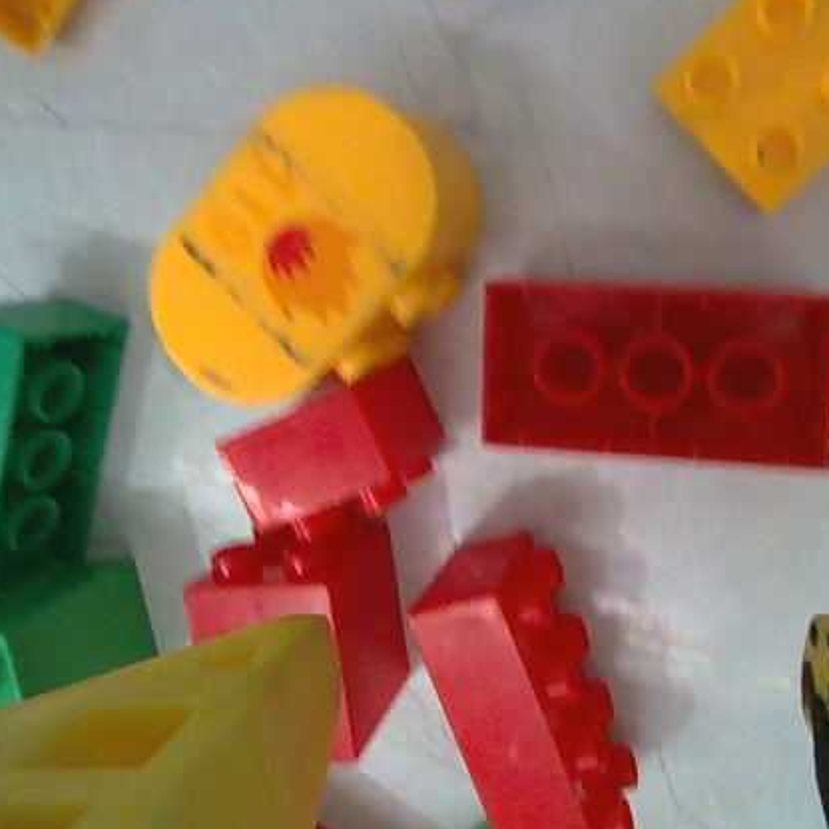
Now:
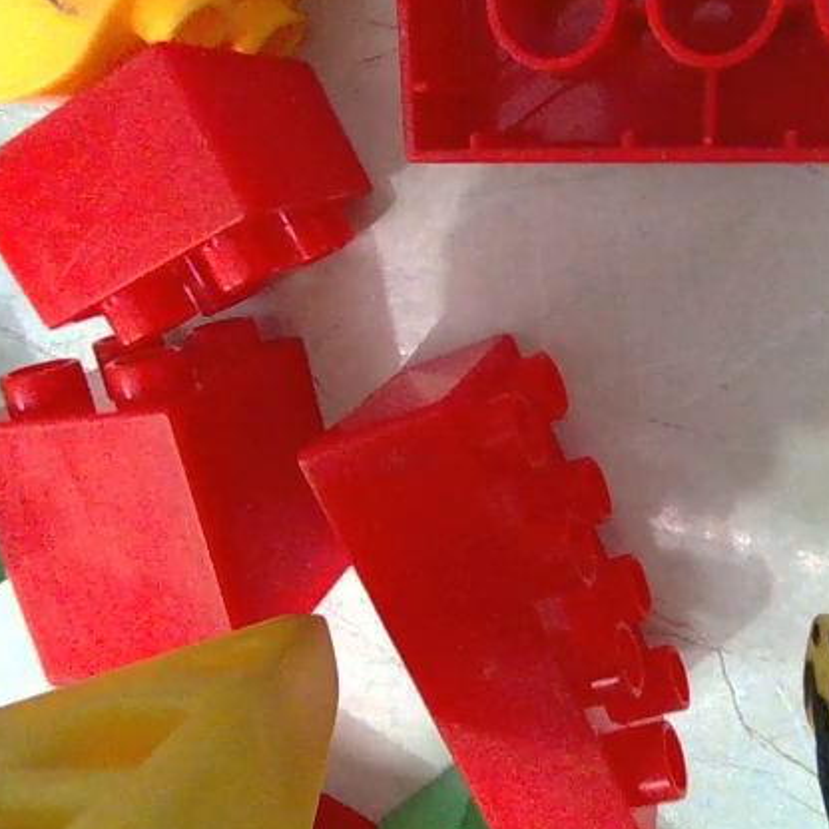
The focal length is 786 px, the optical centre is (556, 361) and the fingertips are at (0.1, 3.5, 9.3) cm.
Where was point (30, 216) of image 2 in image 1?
[260, 467]
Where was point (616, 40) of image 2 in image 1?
[602, 392]
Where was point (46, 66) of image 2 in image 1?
[282, 388]
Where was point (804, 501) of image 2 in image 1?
[712, 648]
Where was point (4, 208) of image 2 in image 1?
[245, 461]
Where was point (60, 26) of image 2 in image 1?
[294, 370]
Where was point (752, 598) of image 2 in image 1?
[681, 713]
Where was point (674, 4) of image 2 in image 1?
[635, 376]
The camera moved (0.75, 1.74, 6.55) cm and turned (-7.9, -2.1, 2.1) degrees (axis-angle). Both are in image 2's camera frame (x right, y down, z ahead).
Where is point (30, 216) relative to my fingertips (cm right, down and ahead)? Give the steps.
Match in image 1: (260, 467)
Lens distortion: small
With the camera's turn undone = (260, 467) rotated by (7.9, 2.1, -2.1) degrees = (297, 367)
Shift in x = 297 - 30 = 267 px
Pixels from centre = 297 - 556 = -259 px
Depth = (focal length · move right - pixels from centre · move ahead) / shift = (786 · 0.75 - (-259) · 6.55) / 267 = (589.5 - (-1696.45)) / 267 = 2285.95 / 267 = 8.6 cm
Right of the camera = (x - centre x) · depth / focal length = (30 - 556) · 8.6 / 786 = -5.8 cm
Down from the camera = (y - centre y) · depth / focal length = (216 - 361) · 8.6 / 786 = -1.6 cm
From the fingertips = (right, down, depth) - fingertips = (-5.8, -1.6, 8.6) - (0.1, 3.5, 9.3) = (-5.9, -5.1, -0.7) cm
Between the fingers? no
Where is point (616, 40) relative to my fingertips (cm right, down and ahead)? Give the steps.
Match in image 1: (602, 392)
Lens distortion: small
With the camera's turn undone = (602, 392) rotated by (7.9, 2.1, -2.1) degrees = (630, 281)
Shift in y = 281 - 40 = 241 px
Pixels from centre = 281 - 361 = -80 px
Depth = (focal length · move down - pixels from centre · move ahead) / shift = (786 · 1.74 - (-80) · 6.55) / 241 = (1367.64 - (-524)) / 241 = 1891.64 / 241 = 7.8 cm
Right of the camera = (x - centre x) · depth / focal length = (616 - 556) · 7.8 / 786 = 0.6 cm
Down from the camera = (y - centre y) · depth / focal length = (40 - 361) · 7.8 / 786 = -3.2 cm
From the fingertips = (right, down, depth) - fingertips = (0.6, -3.2, 7.8) - (0.1, 3.5, 9.3) = (0.5, -6.7, -1.5) cm
Between the fingers? no
